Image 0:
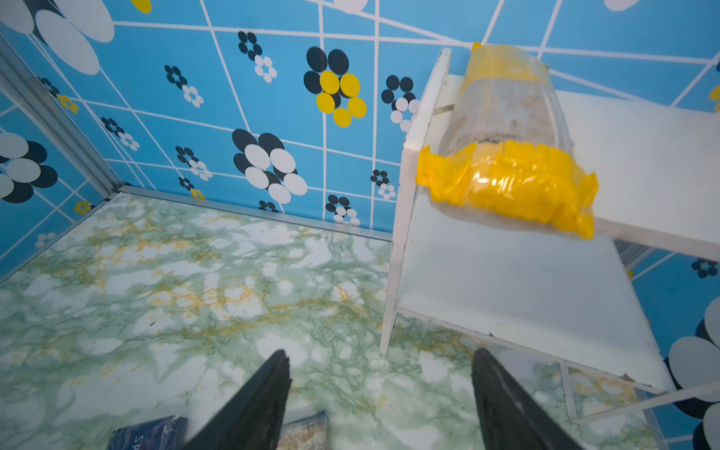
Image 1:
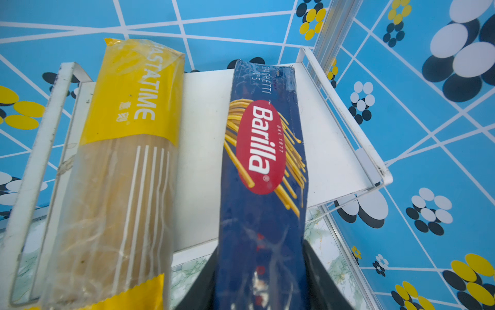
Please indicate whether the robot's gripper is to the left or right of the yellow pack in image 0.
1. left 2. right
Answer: 1.
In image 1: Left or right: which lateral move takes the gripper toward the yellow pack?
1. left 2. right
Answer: 1.
